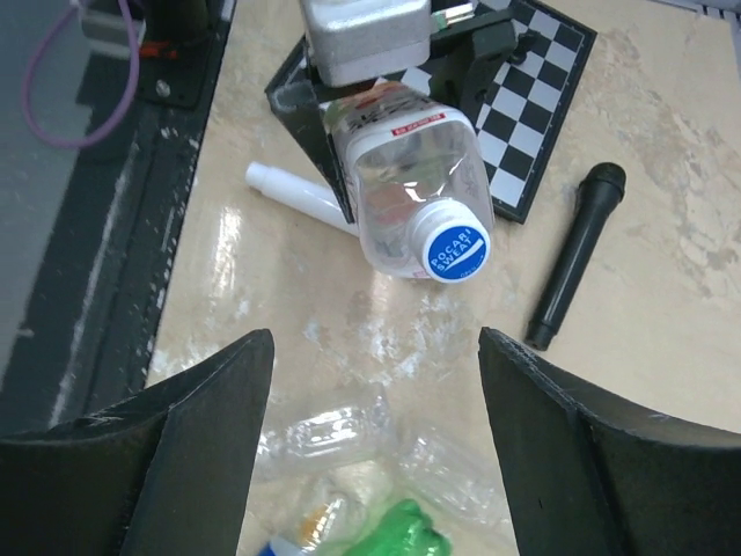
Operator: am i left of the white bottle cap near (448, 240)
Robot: Yes
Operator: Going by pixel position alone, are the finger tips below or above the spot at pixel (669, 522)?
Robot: Above
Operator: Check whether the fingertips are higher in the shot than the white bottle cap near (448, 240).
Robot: No
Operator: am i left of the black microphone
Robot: Yes
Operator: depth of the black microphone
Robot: Around 49.8 cm
